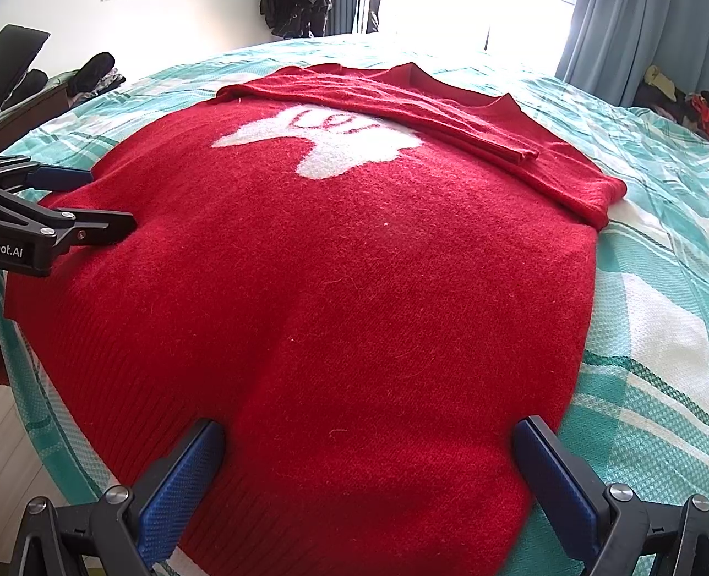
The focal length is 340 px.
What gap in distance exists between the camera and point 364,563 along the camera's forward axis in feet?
0.200

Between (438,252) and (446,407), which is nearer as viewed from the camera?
(446,407)

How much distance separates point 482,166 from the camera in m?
0.198

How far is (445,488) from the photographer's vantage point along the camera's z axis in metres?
0.072

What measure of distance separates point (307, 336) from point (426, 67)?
1.908 feet

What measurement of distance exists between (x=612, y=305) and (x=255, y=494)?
16.3cm

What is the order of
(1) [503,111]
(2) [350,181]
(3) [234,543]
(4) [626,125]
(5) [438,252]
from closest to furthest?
(3) [234,543] < (5) [438,252] < (2) [350,181] < (1) [503,111] < (4) [626,125]

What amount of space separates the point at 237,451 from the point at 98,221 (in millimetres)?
132

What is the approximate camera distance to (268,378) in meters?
0.089

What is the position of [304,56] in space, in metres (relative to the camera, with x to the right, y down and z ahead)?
(-0.094, -0.424, 0.509)

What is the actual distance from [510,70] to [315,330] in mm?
1079

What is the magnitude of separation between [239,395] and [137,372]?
3.8cm

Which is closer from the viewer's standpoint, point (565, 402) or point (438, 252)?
point (565, 402)

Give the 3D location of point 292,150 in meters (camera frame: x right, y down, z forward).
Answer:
(-0.032, -0.072, 0.164)

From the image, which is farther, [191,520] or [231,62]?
[231,62]

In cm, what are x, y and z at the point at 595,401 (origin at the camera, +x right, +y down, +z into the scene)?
(8.3, 3.7, 9.0)

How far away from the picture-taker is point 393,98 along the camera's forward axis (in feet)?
0.895

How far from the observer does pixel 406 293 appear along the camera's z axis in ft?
0.342

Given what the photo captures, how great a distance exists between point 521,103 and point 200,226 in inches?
20.26

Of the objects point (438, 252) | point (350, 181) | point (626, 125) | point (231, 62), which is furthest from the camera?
point (626, 125)

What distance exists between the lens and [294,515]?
0.069 meters

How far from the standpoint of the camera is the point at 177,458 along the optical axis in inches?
2.72

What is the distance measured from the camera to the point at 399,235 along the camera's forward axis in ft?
0.394
